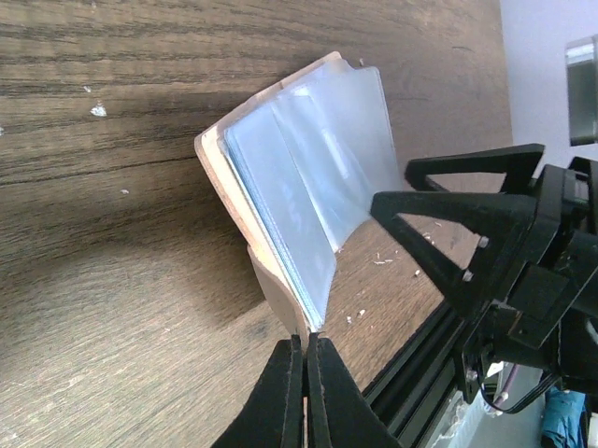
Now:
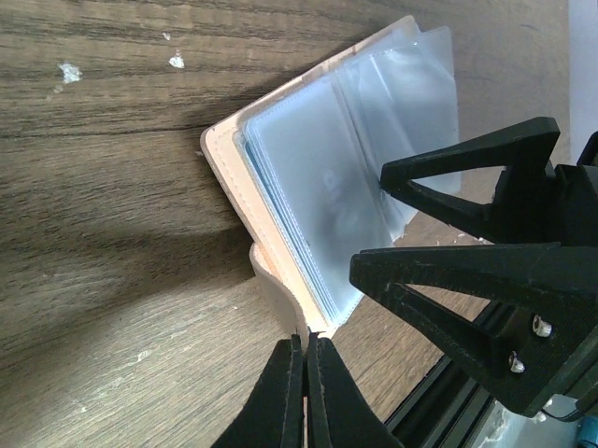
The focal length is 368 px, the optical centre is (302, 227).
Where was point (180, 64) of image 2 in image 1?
[102, 113]
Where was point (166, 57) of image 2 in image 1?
[88, 108]
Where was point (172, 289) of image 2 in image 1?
[102, 317]
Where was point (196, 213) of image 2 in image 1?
[124, 246]
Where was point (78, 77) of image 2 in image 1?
[0, 133]
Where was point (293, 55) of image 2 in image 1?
[217, 95]
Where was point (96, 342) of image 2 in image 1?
[26, 371]
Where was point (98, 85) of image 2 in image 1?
[20, 138]
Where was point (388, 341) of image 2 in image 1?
hidden
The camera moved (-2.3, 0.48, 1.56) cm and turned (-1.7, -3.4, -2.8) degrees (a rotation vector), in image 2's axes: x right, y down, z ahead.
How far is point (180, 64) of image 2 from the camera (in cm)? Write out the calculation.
Same point in image 1: (102, 113)
Lens distortion: small
Corrected for the turn = (102, 113) rotated by (1.7, 3.4, 2.8) degrees = (134, 96)
Shift in x = 134 - 180 = -46 px
Pixels from centre = 134 - 302 = -168 px
Depth = (focal length * move right - pixels from centre * move ahead) / shift = (368 * (-2.3) - (-168) * 1.56) / (-46) = (-846.4 - (-262.08)) / (-46) = -584.32 / (-46) = 12.7 cm
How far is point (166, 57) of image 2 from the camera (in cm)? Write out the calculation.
Same point in image 1: (88, 108)
Lens distortion: small
Corrected for the turn = (88, 108) rotated by (1.7, 3.4, 2.8) degrees = (120, 90)
Shift in x = 120 - 166 = -46 px
Pixels from centre = 120 - 302 = -182 px
Depth = (focal length * move right - pixels from centre * move ahead) / shift = (368 * (-2.3) - (-182) * 1.56) / (-46) = (-846.4 - (-283.92)) / (-46) = -562.48 / (-46) = 12.2 cm
